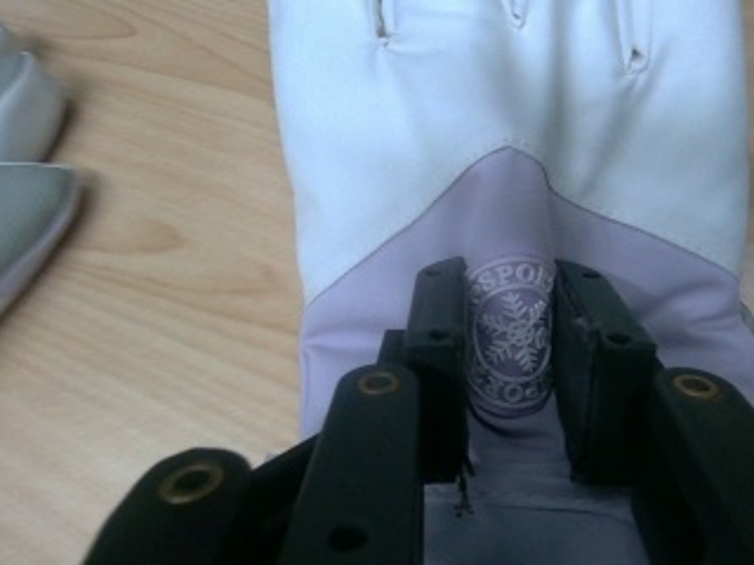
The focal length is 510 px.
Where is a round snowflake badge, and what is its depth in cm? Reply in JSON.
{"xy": [514, 281], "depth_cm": 9.2}
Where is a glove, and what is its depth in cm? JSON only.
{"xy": [514, 133], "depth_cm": 10.0}
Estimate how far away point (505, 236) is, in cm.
9.5
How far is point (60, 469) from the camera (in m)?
0.131
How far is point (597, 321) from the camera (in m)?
0.077
